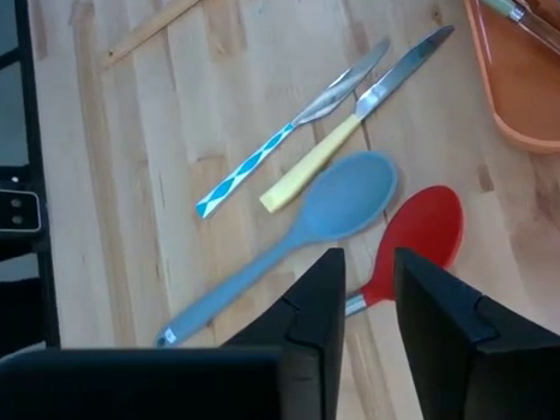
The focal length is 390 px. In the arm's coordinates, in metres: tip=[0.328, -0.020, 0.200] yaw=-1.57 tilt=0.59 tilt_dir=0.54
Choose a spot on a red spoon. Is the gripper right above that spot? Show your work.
Red spoon: pixel (419, 233)
Spot straight below the gripper: (441, 261)
Gap right in the image ≈ -0.013 m
Gap up in the image ≈ 0.020 m
Image right, in the arm's axes = (cos(yaw), sin(yaw)) = (cos(-1.57), sin(-1.57)) = (0.001, -1.000)
Image up, in the arm's axes = (-sin(yaw), cos(yaw)) = (1.000, 0.001)
Move = gap right * image right + gap up * image up = -0.013 * (0.001, -1.000) + 0.020 * (1.000, 0.001) = (0.020, 0.013) m
New position = tip + move = (0.328, -0.020) + (0.020, 0.013) = (0.348, -0.007) m
Distance to move = sqrt(0.020^2 + 0.013^2) = 0.024 m
Lined up (within 0.02 m)? 0.024 >= 0.02, so no
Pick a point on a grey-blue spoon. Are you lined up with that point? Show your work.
Grey-blue spoon: pixel (318, 222)
Spot straight below the gripper: (441, 261)
Gap right in the image ≈ -0.095 m
Gap up in the image ≈ 0.031 m
Image right, in the arm's axes = (cos(yaw), sin(yaw)) = (cos(-1.57), sin(-1.57)) = (0.001, -1.000)
Image up, in the arm's axes = (-sin(yaw), cos(yaw)) = (1.000, 0.001)
Move = gap right * image right + gap up * image up = -0.095 * (0.001, -1.000) + 0.031 * (1.000, 0.001) = (0.031, 0.095) m
New position = tip + move = (0.328, -0.020) + (0.031, 0.095) = (0.359, 0.075) m
Distance to move = sqrt(0.031^2 + 0.095^2) = 0.100 m
Lined up (within 0.02 m)? 0.100 >= 0.02, so no
